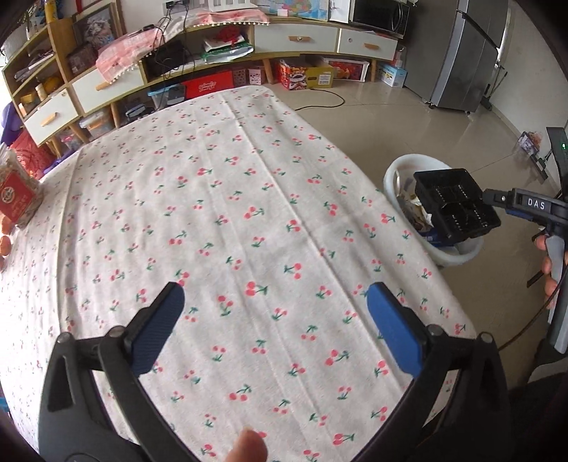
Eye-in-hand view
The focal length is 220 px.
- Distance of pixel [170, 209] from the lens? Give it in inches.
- 8.5 inches.
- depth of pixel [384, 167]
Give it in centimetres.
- 71.3 centimetres.
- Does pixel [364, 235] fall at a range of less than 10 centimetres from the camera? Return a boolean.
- False
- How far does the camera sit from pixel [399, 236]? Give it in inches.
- 8.0 inches.
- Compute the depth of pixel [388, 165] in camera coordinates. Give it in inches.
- 28.4 inches.
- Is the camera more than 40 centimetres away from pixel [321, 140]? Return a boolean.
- False
